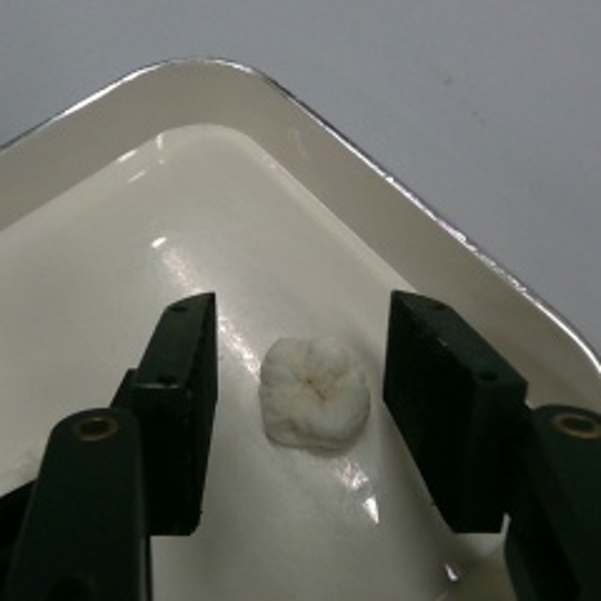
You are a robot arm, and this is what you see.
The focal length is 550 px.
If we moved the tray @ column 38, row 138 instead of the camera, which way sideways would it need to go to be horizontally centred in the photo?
right
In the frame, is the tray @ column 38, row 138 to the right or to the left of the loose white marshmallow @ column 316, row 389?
left
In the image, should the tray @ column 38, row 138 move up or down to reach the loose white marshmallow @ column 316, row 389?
down
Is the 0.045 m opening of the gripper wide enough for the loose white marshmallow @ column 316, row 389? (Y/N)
Y
